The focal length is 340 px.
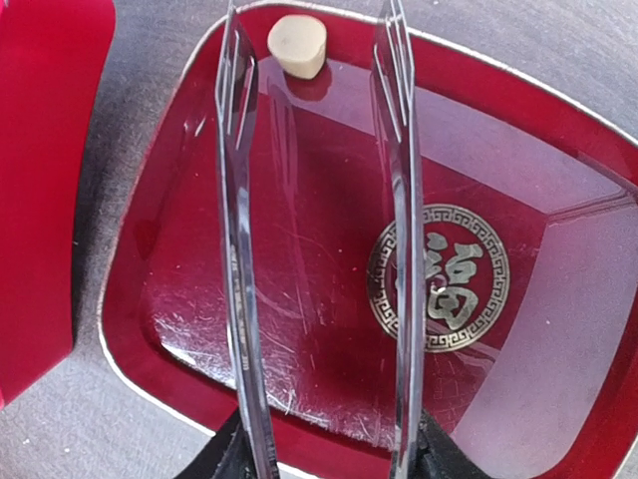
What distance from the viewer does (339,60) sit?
129mm

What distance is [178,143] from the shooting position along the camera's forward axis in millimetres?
127

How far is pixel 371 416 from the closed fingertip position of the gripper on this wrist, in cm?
3.6

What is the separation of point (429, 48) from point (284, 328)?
120 mm

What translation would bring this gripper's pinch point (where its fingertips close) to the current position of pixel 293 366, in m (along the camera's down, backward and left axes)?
(-0.005, -0.031, 0.013)

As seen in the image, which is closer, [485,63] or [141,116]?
[485,63]

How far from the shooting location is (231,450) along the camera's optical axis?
2.57 inches

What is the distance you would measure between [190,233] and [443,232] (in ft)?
0.33

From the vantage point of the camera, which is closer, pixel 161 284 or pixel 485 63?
pixel 485 63

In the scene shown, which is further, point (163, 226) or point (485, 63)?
point (163, 226)

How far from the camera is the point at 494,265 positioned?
0.12 m

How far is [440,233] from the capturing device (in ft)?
0.39

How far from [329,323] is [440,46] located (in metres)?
0.11

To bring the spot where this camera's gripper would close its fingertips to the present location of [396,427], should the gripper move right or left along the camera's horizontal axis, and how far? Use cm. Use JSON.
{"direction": "right", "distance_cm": 2.7}

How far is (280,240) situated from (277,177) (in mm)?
25

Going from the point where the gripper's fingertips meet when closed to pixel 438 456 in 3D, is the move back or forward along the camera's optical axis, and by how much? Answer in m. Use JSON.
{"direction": "back", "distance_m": 0.032}

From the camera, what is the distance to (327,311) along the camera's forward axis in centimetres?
12.3

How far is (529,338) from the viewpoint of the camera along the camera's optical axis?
114 millimetres

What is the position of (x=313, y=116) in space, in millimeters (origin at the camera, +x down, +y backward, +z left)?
(-48, -128, 4)

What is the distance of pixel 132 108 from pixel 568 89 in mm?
210

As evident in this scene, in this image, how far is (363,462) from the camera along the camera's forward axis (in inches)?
4.51

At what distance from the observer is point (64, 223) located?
0.11 meters

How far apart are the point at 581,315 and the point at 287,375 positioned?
0.410 ft

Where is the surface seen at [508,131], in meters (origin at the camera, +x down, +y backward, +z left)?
(-0.043, -0.119, -0.076)

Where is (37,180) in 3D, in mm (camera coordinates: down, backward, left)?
(-20, -89, 101)
